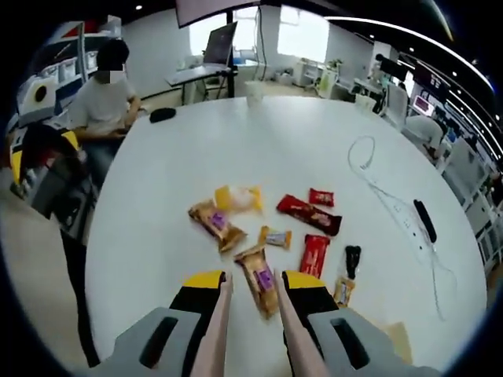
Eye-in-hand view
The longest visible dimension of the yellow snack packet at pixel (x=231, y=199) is 6.9 cm.
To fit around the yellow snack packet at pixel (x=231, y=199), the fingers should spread 3.6 cm.
